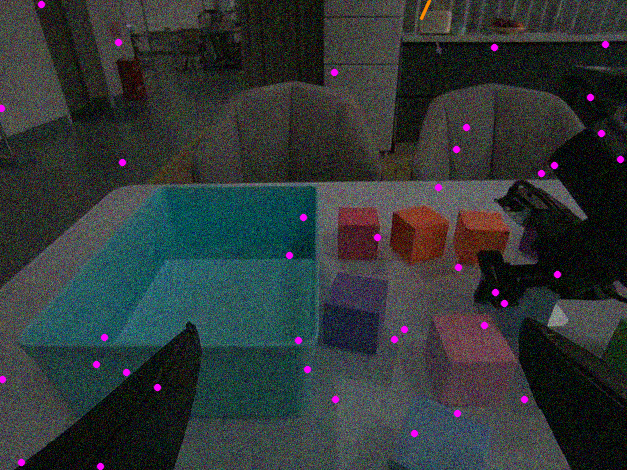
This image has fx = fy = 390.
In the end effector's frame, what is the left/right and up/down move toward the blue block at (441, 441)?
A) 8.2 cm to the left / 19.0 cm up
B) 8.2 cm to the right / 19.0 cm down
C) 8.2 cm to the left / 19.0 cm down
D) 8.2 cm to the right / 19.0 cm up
B) 8.2 cm to the right / 19.0 cm down
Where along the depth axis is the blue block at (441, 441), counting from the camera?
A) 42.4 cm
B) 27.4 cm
B) 27.4 cm
